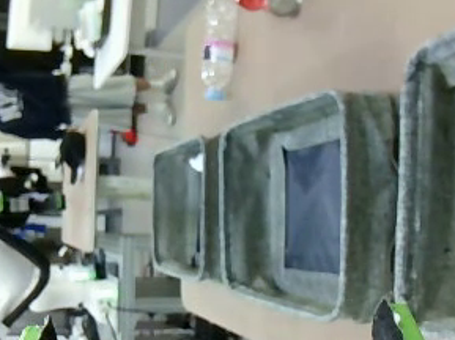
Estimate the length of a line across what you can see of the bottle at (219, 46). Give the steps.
Physical size ≈ 17.0 cm
Edge pixels: (216, 100), (222, 1)
Size in pixels = √((222 - 216)² + (100 - 1)²) = 99 px
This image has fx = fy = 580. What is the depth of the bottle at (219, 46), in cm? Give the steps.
Depth = focal length · physical size / size in pixels = 580 · 17.0 / 99 = 99.6 cm
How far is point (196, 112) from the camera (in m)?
1.146
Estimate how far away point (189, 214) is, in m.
1.108
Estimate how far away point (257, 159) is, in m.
0.780
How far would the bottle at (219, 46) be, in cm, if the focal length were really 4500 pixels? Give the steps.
Depth = focal length · physical size / size in pixels = 4500 · 17.0 / 99 = 772.7 cm
